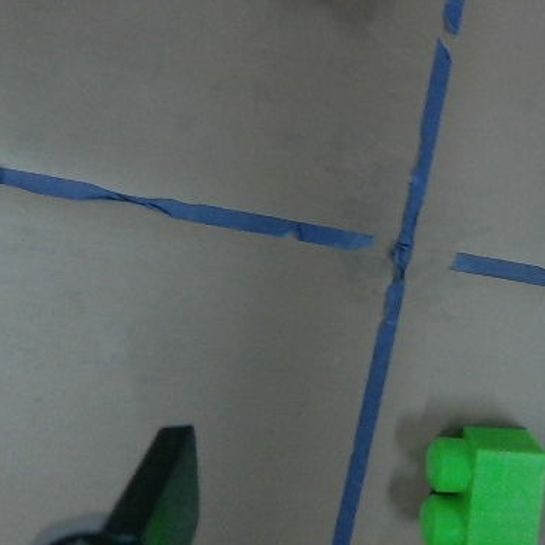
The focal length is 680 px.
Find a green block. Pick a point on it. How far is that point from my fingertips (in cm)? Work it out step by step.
Where the fingertips would meet: at (399, 439), depth: about 16.0 cm
Green block: at (487, 472), depth: about 34.6 cm
Ahead = object depth - fingertip depth = 34.6 - 16.0 = 18.6 cm
Right of the fingertips: about 5.9 cm
Down from the fingertips: about 8.4 cm
Total distance = sqrt(ahead^2 + right^2 + down^2) = sqrt(18.6^2 + 5.9^2 + 8.4^2) = 21.2 cm
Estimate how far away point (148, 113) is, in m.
0.35
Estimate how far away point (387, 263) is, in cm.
36.7
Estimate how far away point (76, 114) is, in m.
0.35
